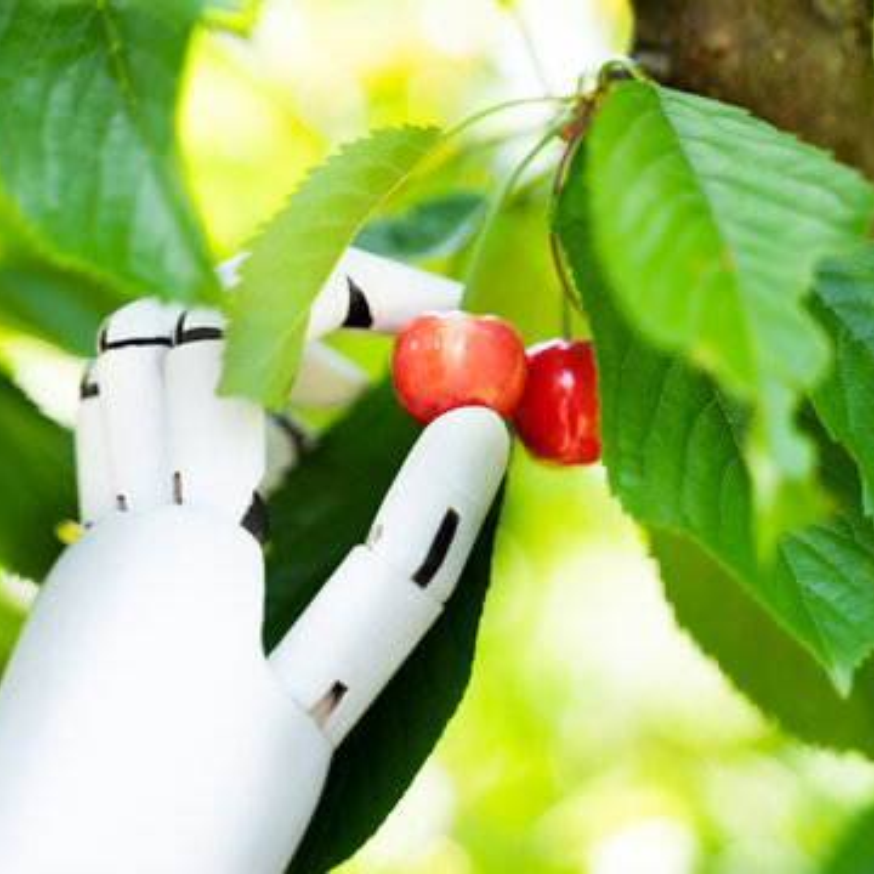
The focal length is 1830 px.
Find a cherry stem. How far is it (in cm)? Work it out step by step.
Pixel: (557, 185)
Opposite edges: (566, 338), (603, 69)
Span in the image = √((603 − 566)² + (338 − 69)²) = 272 px
True span ≈ 4.8 cm
Distance = focal length × true span ÷ span in the image = 1830 × 4.8 ÷ 272 = 32.3 cm
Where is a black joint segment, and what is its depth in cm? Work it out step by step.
Pixel: (438, 549)
Opposite edges: (418, 586), (455, 511)
Span in the image = √((455 − 418)² + (586 − 511)²) = 84 px
True span ≈ 1.5 cm
Distance = focal length × true span ÷ span in the image = 1830 × 1.5 ÷ 84 = 32.7 cm
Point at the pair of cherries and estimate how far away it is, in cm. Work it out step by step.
Pixel: (501, 382)
Opposite edges: (396, 343), (596, 416)
Span in the image = √((596 − 396)² + (416 − 343)²) = 213 px
True span ≈ 3.8 cm
Distance = focal length × true span ÷ span in the image = 1830 × 3.8 ÷ 213 = 32.6 cm
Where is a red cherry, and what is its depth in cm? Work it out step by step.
Pixel: (457, 365)
Opposite edges: (392, 367), (525, 362)
Span in the image = √((525 − 392)² + (367 − 362)²) = 133 px
True span ≈ 2.4 cm
Distance = focal length × true span ÷ span in the image = 1830 × 2.4 ÷ 133 = 33.0 cm
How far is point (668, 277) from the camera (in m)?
0.252
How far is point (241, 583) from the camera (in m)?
0.320
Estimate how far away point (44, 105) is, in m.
0.269
